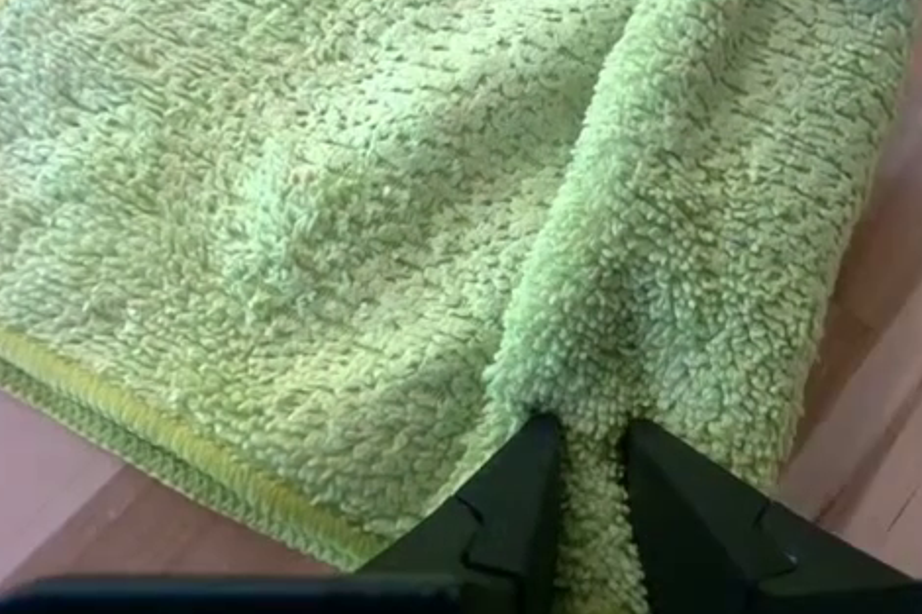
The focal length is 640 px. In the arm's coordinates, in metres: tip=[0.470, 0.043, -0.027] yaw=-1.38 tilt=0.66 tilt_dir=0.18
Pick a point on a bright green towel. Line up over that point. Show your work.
Bright green towel: at (334, 220)
Where the gripper would land: (601, 452)
Offset right in the picture ≈ -0.046 m
Offset up in the picture ≈ 0.036 m
Picture right, in the arm's axes = (cos(yaw), sin(yaw)) = (cos(-1.38), sin(-1.38)) = (0.190, -0.982)
Picture up, in the arm's axes = (-sin(yaw), cos(yaw)) = (0.982, 0.190)
Move = offset right · picture right + offset up · picture up = -0.046 · (0.190, -0.982) + 0.036 · (0.982, 0.190) = (0.027, 0.052) m
New position = tip + move = (0.470, 0.043) + (0.027, 0.052) = (0.497, 0.095) m
Length of the move = √(0.027² + 0.052²) = 0.059 m
Lined up before the move (within 0.02 m)? 0.059 ≥ 0.02, so no
